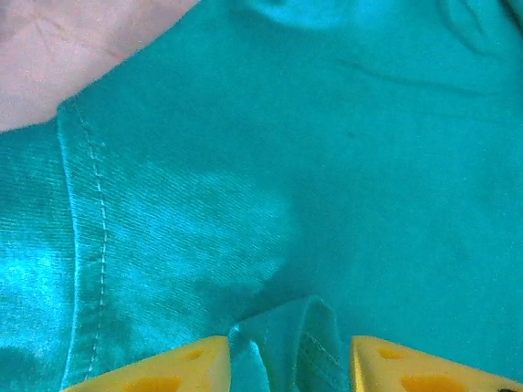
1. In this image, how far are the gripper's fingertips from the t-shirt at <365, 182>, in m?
0.06 m
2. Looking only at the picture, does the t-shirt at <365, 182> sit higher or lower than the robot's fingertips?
higher
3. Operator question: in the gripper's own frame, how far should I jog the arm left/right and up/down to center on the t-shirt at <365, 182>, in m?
right: 0.02 m, up: 0.03 m
